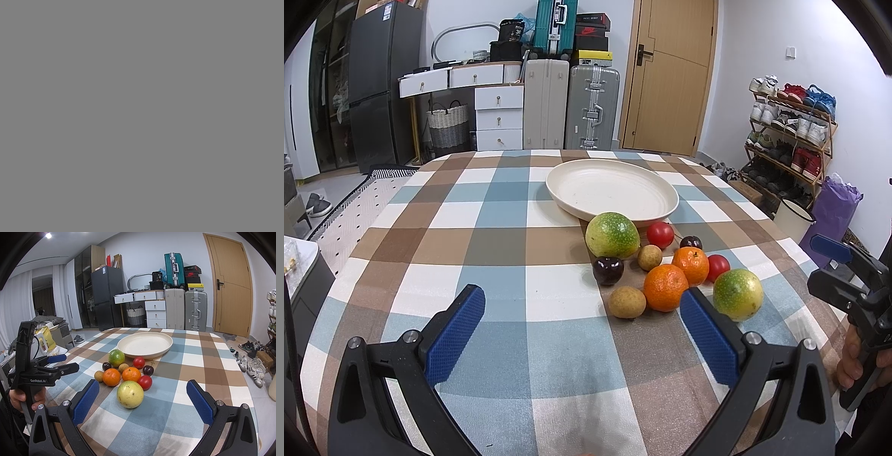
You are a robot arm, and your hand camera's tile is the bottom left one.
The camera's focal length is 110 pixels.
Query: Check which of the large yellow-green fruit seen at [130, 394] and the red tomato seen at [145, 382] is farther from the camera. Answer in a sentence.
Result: Of the large yellow-green fruit seen at [130, 394] and the red tomato seen at [145, 382], the camera is farther from the red tomato.
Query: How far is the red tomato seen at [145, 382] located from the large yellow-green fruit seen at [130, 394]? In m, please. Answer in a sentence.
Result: The distance from the red tomato seen at [145, 382] to the large yellow-green fruit seen at [130, 394] is 0.055 meters.
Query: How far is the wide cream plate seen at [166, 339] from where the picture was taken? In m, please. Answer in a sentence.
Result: The camera is separated from the wide cream plate seen at [166, 339] by 0.402 meters.
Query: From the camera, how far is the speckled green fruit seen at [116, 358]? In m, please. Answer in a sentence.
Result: The range from the camera to the speckled green fruit seen at [116, 358] is 0.270 meters.
